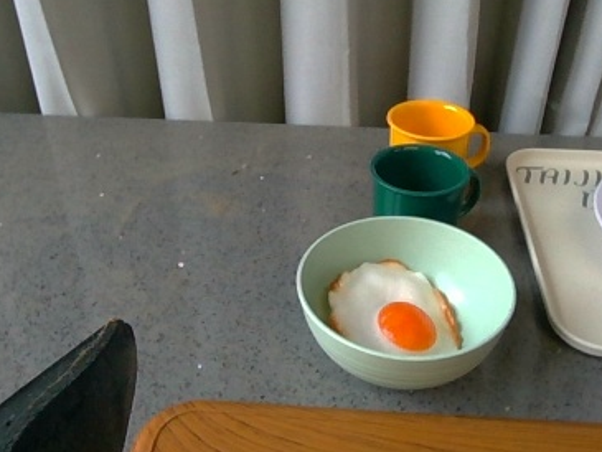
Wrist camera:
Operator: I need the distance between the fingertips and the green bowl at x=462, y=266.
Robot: 348 mm
